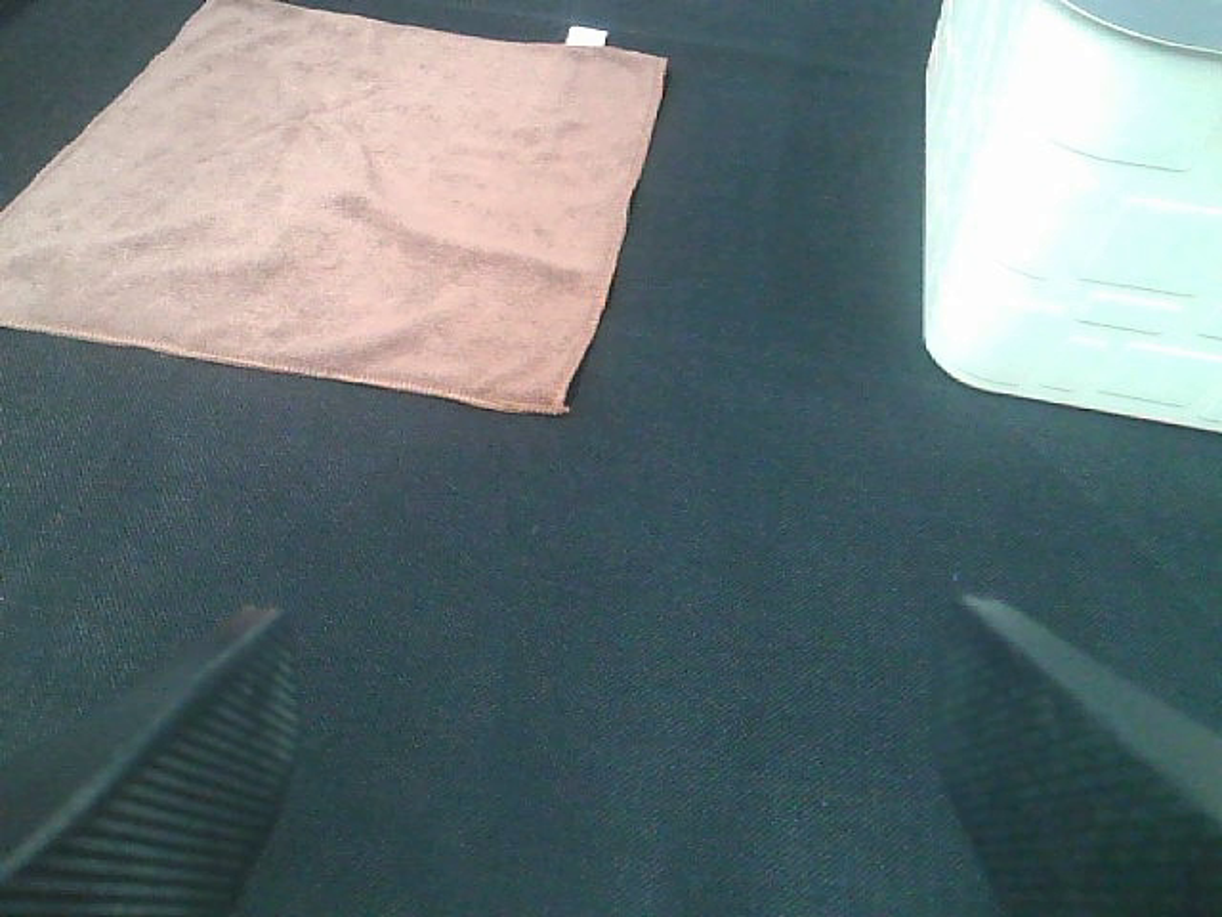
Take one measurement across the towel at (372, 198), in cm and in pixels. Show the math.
Real span: about 33.2 cm
Opposite edges: (67, 147), (621, 240)
Span in the image = sqrt((621 - 67)^2 + (240 - 147)^2) = 562 px
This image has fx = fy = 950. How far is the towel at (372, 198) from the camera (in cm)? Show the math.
Depth = focal length * real span / span in the image = 950 * 33.2 / 562 = 56.1 cm
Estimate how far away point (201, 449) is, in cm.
43.7
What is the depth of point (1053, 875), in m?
0.095
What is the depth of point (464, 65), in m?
0.636
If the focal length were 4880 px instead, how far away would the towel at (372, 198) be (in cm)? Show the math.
Depth = focal length * real span / span in the image = 4880 * 33.2 / 562 = 288.3 cm
